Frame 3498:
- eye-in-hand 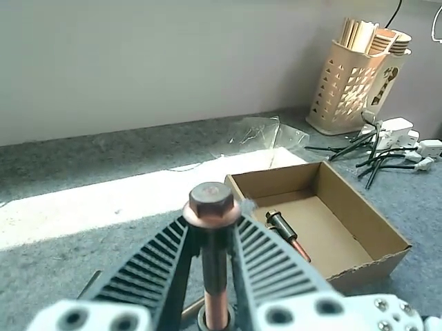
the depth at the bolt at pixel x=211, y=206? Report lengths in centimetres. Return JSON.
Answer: {"estimate_cm": 10.8}
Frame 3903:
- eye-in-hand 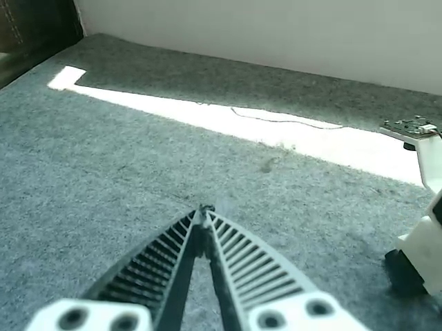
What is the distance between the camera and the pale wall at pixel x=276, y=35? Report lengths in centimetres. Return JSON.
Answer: {"estimate_cm": 47.5}
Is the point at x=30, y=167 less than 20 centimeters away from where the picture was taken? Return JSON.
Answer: {"estimate": false}
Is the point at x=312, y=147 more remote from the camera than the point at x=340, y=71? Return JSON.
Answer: {"estimate": false}
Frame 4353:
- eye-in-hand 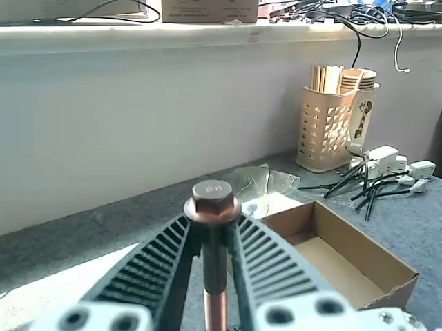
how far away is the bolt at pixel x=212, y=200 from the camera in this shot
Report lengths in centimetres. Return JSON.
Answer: {"estimate_cm": 10.9}
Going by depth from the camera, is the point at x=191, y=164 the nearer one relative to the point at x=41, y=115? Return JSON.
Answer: {"estimate": false}
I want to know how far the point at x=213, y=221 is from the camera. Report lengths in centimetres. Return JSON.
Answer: {"estimate_cm": 11.0}
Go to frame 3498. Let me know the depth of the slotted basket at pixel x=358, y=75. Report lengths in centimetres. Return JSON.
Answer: {"estimate_cm": 54.1}
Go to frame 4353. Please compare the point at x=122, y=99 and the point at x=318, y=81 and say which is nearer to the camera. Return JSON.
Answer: {"estimate": "point at x=122, y=99"}
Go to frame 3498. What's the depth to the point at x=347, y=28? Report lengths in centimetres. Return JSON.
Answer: {"estimate_cm": 55.9}
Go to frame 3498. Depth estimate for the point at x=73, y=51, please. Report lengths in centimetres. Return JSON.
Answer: {"estimate_cm": 41.2}
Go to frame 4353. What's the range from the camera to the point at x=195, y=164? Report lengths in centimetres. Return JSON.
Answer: {"estimate_cm": 58.1}
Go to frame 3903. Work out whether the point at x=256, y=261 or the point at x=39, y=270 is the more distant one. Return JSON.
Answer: {"estimate": "point at x=39, y=270"}
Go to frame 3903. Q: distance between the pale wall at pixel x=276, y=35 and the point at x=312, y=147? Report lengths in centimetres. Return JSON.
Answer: {"estimate_cm": 20.6}
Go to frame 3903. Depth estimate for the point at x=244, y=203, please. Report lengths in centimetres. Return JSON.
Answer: {"estimate_cm": 31.8}
